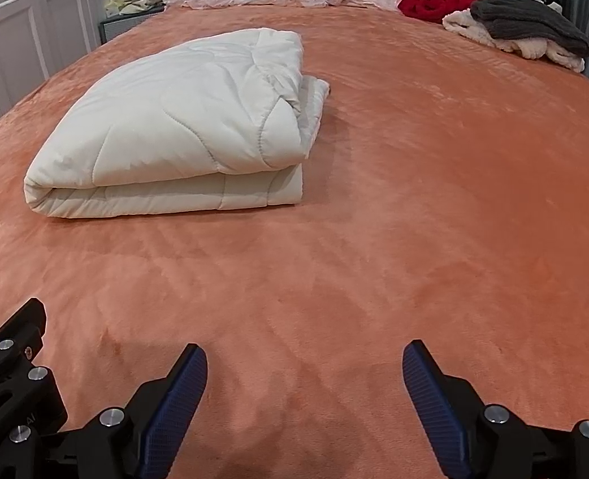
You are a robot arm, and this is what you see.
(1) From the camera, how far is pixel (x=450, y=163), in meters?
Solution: 0.338 m
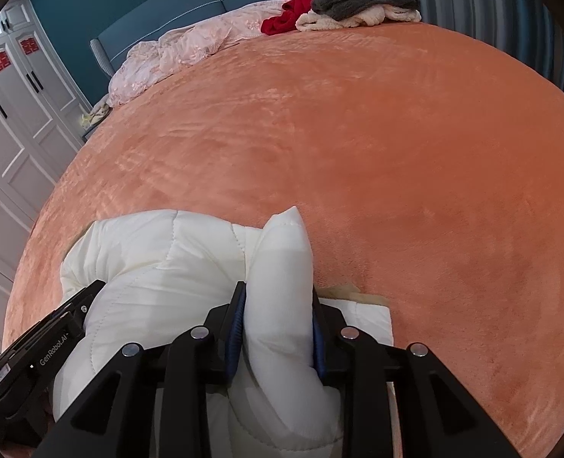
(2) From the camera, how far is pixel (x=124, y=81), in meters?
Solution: 0.899 m
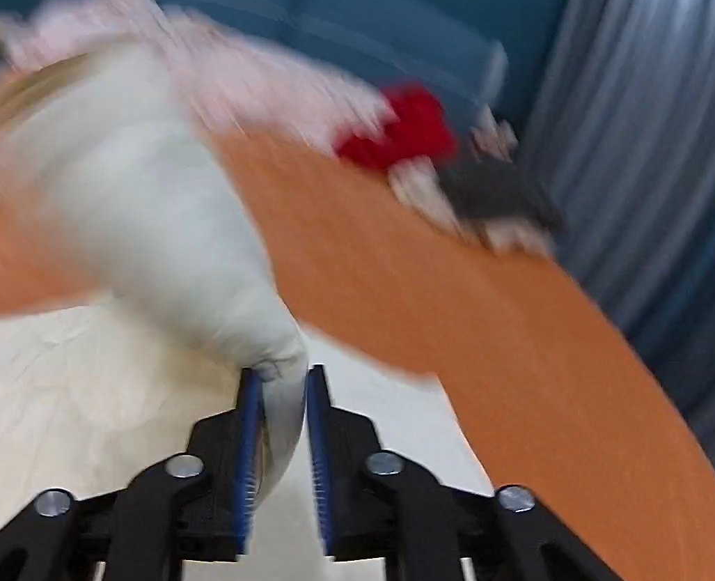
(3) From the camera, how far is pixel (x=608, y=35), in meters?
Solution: 1.517 m
